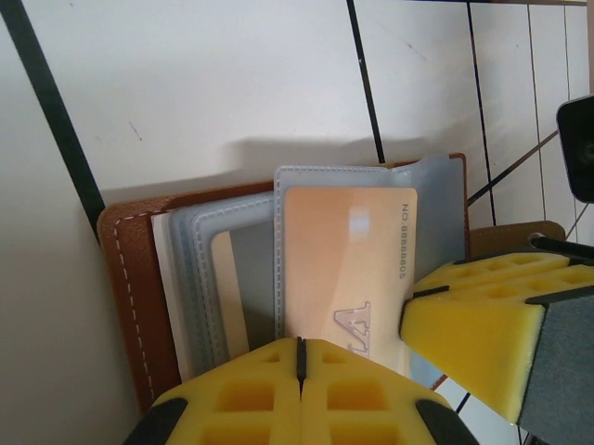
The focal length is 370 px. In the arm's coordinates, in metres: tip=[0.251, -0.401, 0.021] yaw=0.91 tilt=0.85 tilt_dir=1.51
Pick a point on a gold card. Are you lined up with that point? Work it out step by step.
Gold card: at (349, 236)
Going straight down, the gripper lands at: (264, 343)
Offset right in the picture: about 0.018 m
Offset up in the picture: about 0.031 m
Picture right, in the arm's axes = (cos(yaw), sin(yaw)) = (cos(0.91), sin(0.91)) = (0.614, 0.790)
Picture up, in the arm's axes = (-sin(yaw), cos(yaw)) = (-0.790, 0.614)
Move = offset right * picture right + offset up * picture up = 0.018 * (0.614, 0.790) + 0.031 * (-0.790, 0.614) = (-0.013, 0.033) m
New position = tip + move = (0.251, -0.401) + (-0.013, 0.033) = (0.238, -0.368) m
Distance to move = sqrt((-0.013)^2 + 0.033^2) = 0.035 m
Lined up (within 0.02 m)? 0.035 >= 0.02, so no
